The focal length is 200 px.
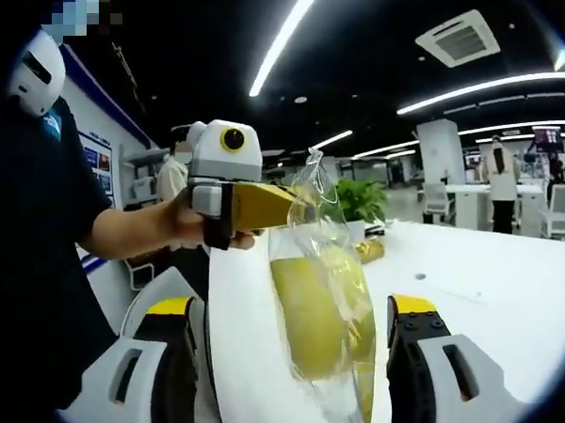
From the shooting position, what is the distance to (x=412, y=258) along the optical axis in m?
0.605

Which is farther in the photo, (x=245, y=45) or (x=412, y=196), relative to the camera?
(x=412, y=196)

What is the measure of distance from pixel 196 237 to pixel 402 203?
4.998m

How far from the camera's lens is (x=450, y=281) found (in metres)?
0.381

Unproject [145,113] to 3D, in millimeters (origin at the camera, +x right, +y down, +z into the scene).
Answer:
(-2432, -1724, 2576)

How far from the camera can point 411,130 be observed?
4.258m

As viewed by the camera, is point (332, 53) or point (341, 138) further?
point (341, 138)

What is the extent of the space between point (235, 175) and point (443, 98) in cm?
410.1

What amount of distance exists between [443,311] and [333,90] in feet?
11.894

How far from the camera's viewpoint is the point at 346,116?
394.8cm

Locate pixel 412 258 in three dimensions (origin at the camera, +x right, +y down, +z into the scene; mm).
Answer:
(469, 173, 594)

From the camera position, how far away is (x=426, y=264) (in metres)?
0.525

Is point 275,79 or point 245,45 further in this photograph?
point 275,79

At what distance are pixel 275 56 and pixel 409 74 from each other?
7.244 ft

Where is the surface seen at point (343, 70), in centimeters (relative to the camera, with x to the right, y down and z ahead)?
(89.5, -214.4, 236.9)

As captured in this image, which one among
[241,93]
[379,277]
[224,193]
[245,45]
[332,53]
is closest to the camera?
[224,193]

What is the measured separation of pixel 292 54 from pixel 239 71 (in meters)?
0.760

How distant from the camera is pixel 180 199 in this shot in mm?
192

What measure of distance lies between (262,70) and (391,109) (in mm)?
3053

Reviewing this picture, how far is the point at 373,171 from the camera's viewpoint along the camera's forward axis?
15.633 feet

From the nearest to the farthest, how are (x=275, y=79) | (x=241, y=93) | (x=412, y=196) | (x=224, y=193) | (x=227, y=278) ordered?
(x=224, y=193) → (x=227, y=278) → (x=275, y=79) → (x=241, y=93) → (x=412, y=196)

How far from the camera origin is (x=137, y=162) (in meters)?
2.191

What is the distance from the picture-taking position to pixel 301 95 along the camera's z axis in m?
3.117
